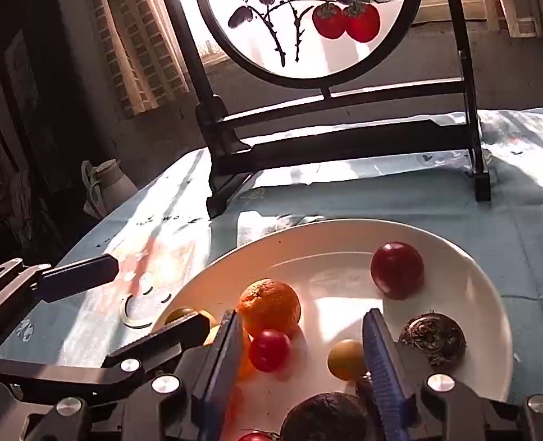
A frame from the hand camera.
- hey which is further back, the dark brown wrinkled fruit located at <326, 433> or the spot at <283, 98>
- the spot at <283, 98>
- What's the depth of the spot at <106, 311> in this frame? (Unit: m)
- 0.357 metres
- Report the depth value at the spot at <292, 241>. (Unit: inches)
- 12.3 inches
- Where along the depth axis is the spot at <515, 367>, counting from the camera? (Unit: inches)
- 6.2 inches
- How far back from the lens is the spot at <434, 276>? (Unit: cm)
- 23.1 centimetres
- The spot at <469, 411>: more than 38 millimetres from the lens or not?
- yes
